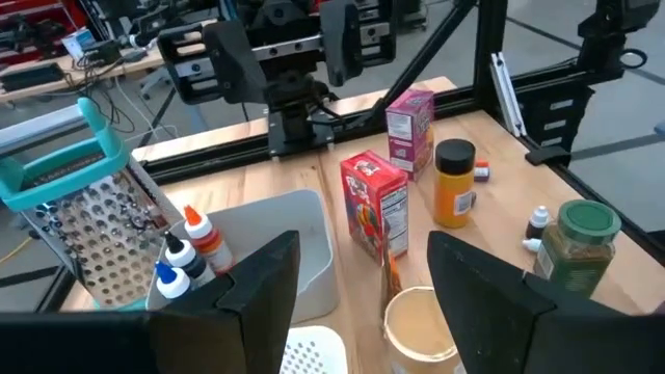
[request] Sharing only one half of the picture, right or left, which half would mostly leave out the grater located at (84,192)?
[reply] Right
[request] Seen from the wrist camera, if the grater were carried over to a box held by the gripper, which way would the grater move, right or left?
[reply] Right
